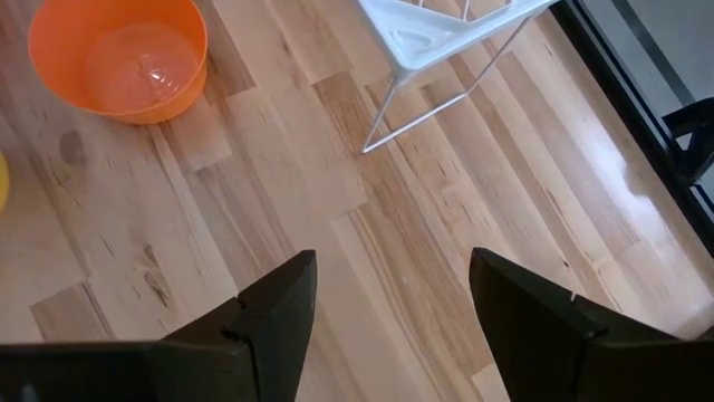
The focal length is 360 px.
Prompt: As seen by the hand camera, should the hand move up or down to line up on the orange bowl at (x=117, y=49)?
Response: That's a move up.

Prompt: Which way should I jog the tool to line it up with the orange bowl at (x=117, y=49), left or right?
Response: That's left.

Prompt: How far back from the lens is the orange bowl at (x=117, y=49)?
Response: It's roughly 11.9 in from the lens.

